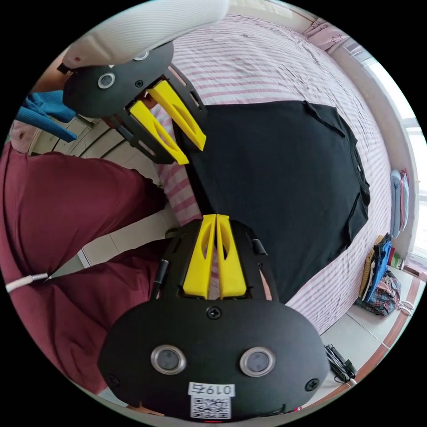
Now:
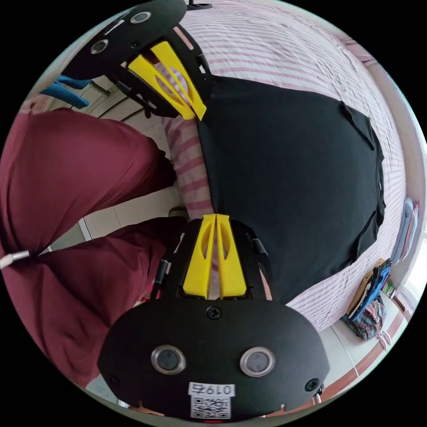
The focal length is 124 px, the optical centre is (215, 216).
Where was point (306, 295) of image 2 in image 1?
[310, 287]
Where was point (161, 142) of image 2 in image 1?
[147, 170]
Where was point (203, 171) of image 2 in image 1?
[190, 191]
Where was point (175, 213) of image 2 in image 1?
[171, 235]
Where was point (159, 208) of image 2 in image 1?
[155, 232]
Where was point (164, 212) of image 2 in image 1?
[160, 235]
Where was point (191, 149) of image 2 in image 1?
[177, 173]
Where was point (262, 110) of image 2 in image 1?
[232, 130]
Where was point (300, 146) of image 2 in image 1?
[270, 153]
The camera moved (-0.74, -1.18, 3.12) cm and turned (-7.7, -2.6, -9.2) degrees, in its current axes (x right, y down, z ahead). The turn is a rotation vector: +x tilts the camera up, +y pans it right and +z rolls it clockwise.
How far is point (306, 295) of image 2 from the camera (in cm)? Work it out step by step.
Same point in image 1: (310, 287)
Lens distortion: too large to triangulate
Depth by eye ≈ 27.7 cm
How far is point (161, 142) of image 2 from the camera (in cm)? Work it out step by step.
Same point in image 1: (147, 170)
Lens distortion: too large to triangulate
Depth by eye ≈ 68.4 cm
